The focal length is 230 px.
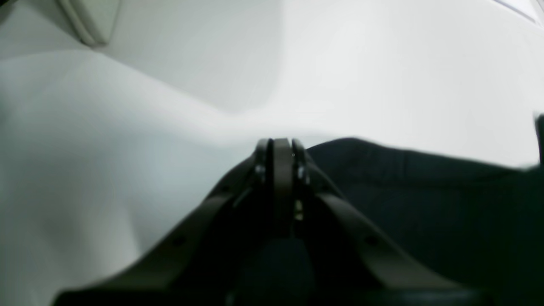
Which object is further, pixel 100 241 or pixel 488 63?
pixel 488 63

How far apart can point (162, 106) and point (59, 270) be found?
0.15 metres

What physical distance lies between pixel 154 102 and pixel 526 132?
15.89 inches

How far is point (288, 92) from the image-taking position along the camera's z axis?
0.783 feet

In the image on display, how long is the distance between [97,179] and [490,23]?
496 millimetres

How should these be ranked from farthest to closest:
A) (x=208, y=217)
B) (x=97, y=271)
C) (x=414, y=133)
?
(x=414, y=133) > (x=97, y=271) > (x=208, y=217)

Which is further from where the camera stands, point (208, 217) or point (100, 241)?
point (100, 241)

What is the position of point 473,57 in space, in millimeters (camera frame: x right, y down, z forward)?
(245, -122, 283)

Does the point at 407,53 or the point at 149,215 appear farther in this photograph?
the point at 407,53

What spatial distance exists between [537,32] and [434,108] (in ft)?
0.77

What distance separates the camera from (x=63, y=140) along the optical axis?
0.657ft

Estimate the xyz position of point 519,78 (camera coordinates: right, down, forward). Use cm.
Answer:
(30.2, -9.6, 28.1)

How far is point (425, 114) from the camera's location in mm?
249

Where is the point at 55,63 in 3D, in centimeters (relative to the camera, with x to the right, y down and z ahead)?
(-21.4, -8.9, 22.0)

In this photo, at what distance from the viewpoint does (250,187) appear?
0.09 metres

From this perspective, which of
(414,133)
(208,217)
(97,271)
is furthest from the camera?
(414,133)

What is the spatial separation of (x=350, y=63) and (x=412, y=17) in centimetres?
12.1

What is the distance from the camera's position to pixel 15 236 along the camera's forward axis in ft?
0.57

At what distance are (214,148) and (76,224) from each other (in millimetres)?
124

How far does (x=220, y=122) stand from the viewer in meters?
0.22

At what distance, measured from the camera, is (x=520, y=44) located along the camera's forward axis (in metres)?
0.30

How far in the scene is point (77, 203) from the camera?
187 mm

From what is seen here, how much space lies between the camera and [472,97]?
26.4 centimetres
